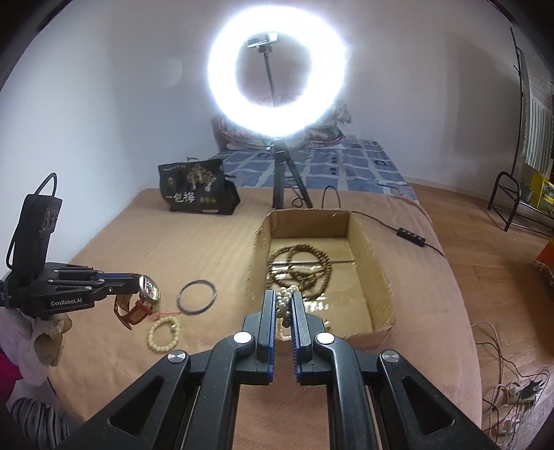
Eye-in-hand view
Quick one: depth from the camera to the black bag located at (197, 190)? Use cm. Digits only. 52.5
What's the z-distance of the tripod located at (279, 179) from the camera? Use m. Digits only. 0.422
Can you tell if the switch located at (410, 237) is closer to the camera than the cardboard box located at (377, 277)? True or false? False.
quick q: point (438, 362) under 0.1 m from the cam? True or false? False.
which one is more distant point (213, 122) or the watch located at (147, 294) point (213, 122)
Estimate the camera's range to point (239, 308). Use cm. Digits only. 30.6
